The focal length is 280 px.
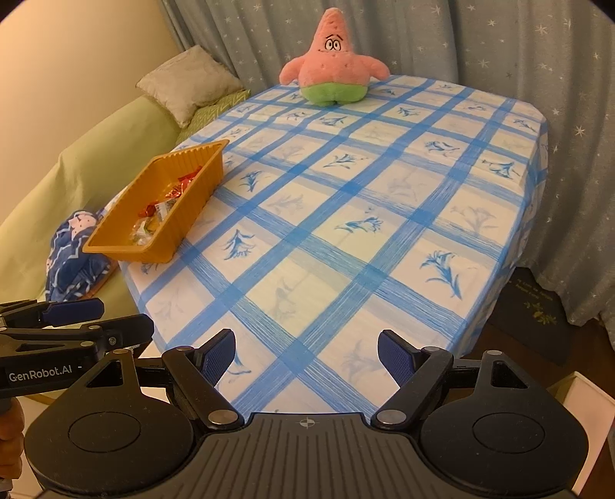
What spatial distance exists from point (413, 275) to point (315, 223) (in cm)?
14.7

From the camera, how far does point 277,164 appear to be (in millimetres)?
493

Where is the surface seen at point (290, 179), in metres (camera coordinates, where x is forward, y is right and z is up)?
(0.452, -0.027, 0.140)

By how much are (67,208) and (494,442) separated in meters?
1.66

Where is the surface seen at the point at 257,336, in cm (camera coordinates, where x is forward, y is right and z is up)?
(28.8, -5.2, -7.3)

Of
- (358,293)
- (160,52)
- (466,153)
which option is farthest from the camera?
(160,52)

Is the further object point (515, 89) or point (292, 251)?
point (515, 89)

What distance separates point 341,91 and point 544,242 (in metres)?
0.88

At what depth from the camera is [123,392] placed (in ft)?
0.19

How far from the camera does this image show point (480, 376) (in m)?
0.07

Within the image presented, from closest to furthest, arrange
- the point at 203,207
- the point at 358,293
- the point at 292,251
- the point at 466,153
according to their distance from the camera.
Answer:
the point at 358,293, the point at 292,251, the point at 466,153, the point at 203,207

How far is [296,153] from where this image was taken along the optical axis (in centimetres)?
50.1

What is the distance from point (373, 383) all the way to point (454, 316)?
10.0 cm

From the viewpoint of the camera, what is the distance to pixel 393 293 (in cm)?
27.9

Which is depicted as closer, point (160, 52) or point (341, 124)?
point (341, 124)

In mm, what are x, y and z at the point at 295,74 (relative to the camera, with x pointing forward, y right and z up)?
(561, -28, 445)

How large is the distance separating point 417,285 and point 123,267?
0.47 metres

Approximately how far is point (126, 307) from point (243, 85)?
4.090ft

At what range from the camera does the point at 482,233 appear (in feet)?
0.96

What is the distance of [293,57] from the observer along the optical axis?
3.162 feet

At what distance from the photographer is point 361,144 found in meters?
0.47

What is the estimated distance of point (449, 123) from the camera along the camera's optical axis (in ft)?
1.51

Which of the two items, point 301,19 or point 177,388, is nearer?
point 177,388
